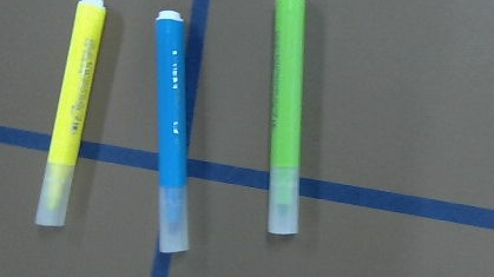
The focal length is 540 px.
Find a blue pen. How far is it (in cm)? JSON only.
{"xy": [171, 37], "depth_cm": 28.6}
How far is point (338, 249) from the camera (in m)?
0.28
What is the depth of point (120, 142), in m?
0.30
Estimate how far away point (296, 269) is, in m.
0.28
